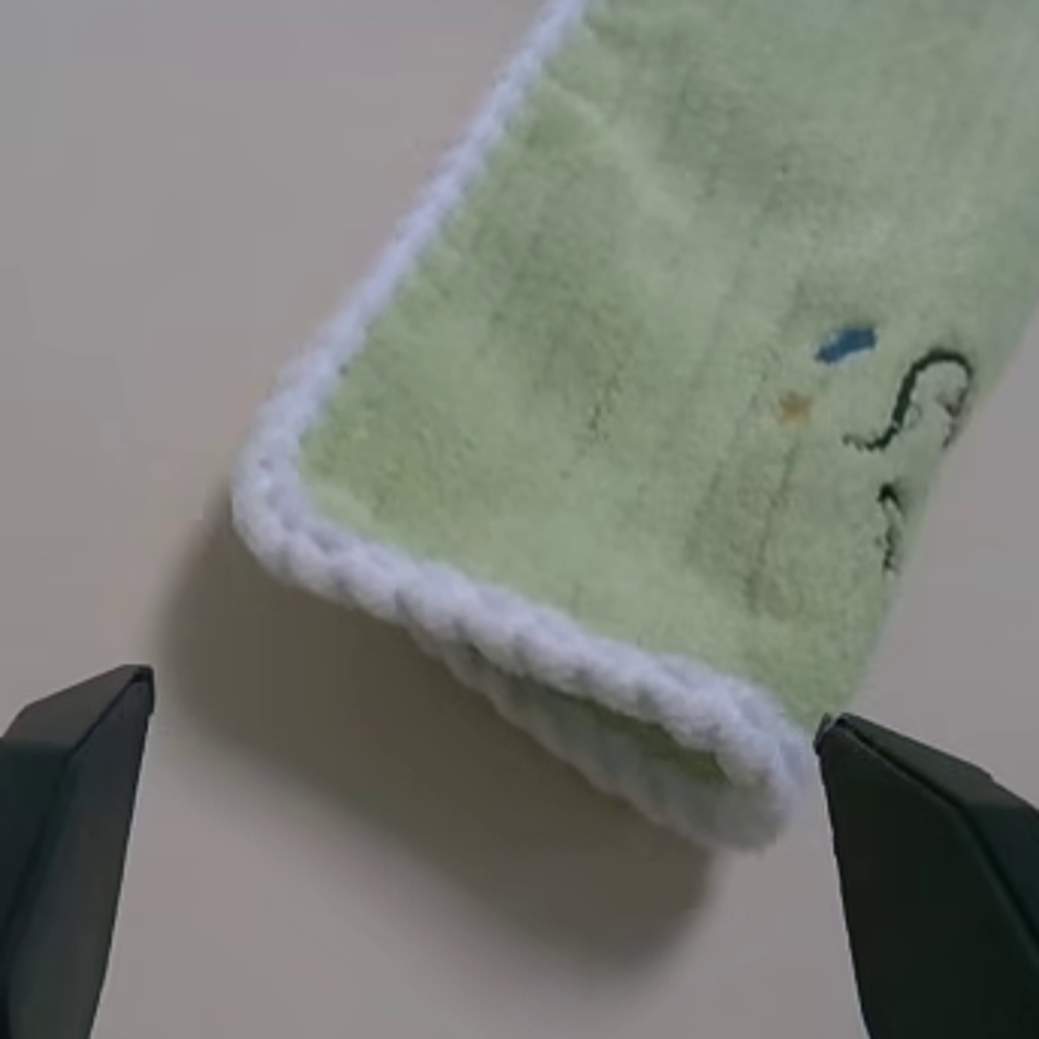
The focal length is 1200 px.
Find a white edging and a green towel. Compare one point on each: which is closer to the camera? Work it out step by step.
White edging: at (499, 641), depth ~ 15.6 cm
Green towel: at (641, 394), depth ~ 19.4 cm
Comparison: 15.6 < 19.4
Answer: white edging
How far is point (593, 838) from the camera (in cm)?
18.2
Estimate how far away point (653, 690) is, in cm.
15.0
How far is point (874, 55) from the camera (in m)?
0.227
